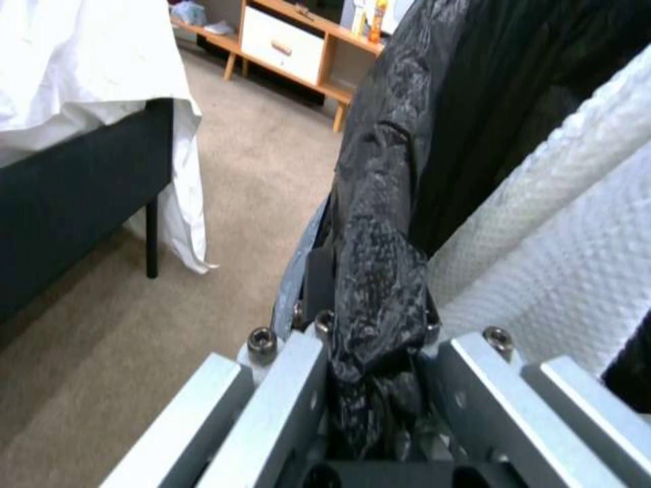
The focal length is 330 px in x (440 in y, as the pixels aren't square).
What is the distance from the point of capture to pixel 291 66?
1.840m

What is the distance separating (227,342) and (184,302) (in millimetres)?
138

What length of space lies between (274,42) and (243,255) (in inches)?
47.32

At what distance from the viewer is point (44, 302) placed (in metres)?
0.690

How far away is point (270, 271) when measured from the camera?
0.964 metres

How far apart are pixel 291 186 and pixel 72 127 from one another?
0.904m

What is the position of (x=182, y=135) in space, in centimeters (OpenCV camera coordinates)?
(-31.2, -17.8, 73.1)

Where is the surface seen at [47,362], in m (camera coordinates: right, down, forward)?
(-0.514, 0.167, 0.611)

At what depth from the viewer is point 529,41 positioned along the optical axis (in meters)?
0.151

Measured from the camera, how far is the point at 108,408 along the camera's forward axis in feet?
1.944

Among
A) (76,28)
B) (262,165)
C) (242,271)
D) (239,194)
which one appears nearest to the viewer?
(76,28)

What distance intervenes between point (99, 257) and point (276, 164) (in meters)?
0.763

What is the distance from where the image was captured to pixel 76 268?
771 mm

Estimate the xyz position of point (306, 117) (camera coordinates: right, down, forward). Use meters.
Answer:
(-0.105, -0.549, 1.945)

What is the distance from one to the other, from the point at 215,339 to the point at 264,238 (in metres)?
0.358

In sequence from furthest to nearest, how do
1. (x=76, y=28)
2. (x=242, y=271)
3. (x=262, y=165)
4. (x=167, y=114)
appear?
(x=262, y=165) → (x=242, y=271) → (x=167, y=114) → (x=76, y=28)

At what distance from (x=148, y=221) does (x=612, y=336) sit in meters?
0.821

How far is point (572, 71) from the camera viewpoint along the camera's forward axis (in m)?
0.152

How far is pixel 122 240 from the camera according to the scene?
0.868 metres

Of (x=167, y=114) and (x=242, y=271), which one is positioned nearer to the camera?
(x=167, y=114)

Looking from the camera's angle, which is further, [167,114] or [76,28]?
[167,114]

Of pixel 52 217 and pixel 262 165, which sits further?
pixel 262 165

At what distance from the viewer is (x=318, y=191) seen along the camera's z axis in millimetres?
1380
